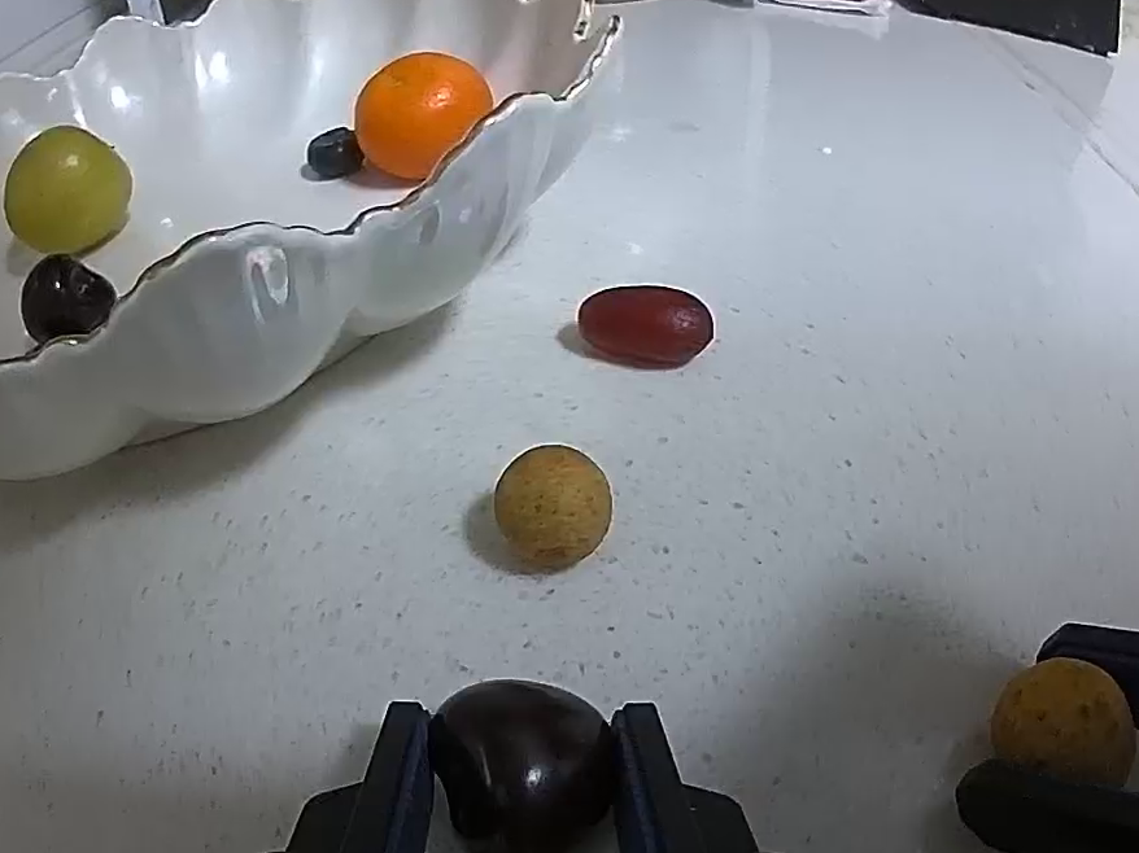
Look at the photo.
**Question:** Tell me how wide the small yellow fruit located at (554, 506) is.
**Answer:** 2.2 cm

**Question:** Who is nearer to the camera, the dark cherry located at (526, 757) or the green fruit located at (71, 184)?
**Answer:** the dark cherry

